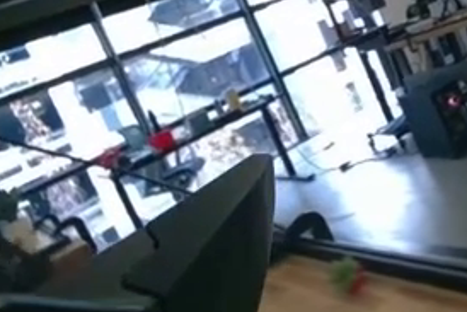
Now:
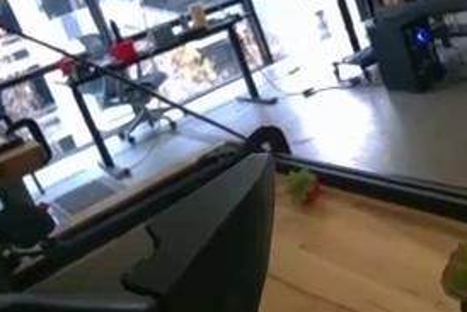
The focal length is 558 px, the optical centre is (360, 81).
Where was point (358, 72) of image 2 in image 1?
[393, 142]
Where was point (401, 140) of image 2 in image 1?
[441, 209]
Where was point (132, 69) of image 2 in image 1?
[170, 156]
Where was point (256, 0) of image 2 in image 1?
[287, 79]
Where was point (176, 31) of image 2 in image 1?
[211, 116]
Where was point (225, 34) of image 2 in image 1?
[259, 114]
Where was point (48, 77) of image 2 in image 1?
[91, 171]
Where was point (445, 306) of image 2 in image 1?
out of view
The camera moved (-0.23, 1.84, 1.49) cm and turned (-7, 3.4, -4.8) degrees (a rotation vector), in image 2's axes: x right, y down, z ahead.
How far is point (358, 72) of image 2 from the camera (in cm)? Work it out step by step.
In image 1: (393, 142)
Lens distortion: small
With the camera's turn undone = (393, 142) rotated by (7, -3.4, 4.8) degrees = (357, 75)
Shift in y = 75 - 72 = 3 px, too small to triangulate
Estimated depth: about 469.8 cm
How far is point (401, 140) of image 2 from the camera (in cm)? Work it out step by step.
In image 1: (441, 209)
Lens distortion: small
With the camera's turn undone = (441, 209) rotated by (7, -3.4, 4.8) degrees = (398, 143)
Shift in x = 398 - 401 = -3 px, too small to triangulate
Estimated depth: about 304.3 cm
